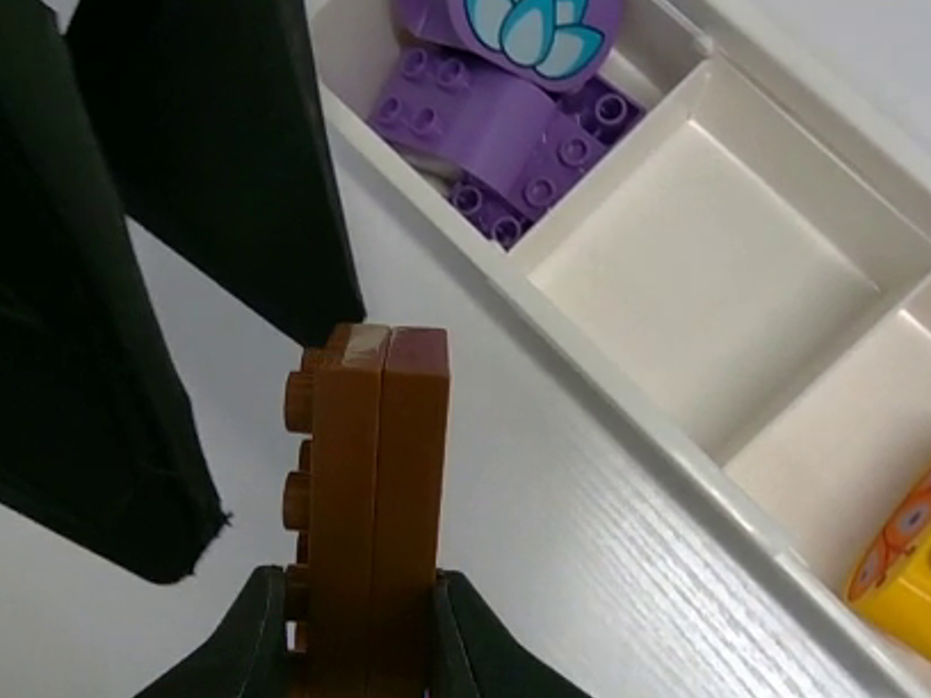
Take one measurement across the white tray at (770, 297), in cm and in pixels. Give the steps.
Real span ≈ 9.8 cm
Opposite edges: (639, 427), (923, 156)
Span in pixels = √((923 - 639)² + (427 - 156)²) = 393 px
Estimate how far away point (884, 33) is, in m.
0.282
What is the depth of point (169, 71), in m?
0.163
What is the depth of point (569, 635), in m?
0.292
